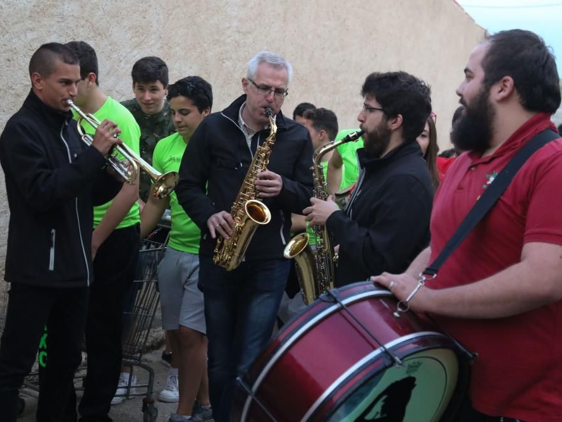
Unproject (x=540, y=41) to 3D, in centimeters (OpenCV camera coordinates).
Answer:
(82, -54, 238)

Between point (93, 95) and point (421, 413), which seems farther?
point (93, 95)

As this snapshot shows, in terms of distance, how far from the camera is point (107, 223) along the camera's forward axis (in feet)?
13.9

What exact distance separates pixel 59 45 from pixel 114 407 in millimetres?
2377

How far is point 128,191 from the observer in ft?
14.0

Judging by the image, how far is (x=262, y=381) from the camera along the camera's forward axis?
7.81ft

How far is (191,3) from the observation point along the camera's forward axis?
21.3ft

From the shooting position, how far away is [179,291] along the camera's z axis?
15.4ft

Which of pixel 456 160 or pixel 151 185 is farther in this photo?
pixel 151 185

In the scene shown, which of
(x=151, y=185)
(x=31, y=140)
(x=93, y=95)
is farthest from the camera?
(x=151, y=185)

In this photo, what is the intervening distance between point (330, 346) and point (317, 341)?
0.15ft

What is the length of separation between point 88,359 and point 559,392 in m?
2.94

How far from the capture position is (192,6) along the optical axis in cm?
652

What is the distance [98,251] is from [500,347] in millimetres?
2678

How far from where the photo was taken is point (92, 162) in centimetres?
366

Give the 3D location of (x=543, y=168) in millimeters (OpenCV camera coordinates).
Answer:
(765, -124, 2195)

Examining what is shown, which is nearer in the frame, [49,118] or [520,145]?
[520,145]

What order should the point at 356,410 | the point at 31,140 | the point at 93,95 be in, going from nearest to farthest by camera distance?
1. the point at 356,410
2. the point at 31,140
3. the point at 93,95

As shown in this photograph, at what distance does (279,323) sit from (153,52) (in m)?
2.42

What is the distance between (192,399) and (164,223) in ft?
4.26

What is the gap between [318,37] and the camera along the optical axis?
28.9ft

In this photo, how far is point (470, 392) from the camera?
7.79 ft

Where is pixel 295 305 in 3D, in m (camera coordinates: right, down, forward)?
(0.10, 0.63, 5.06)
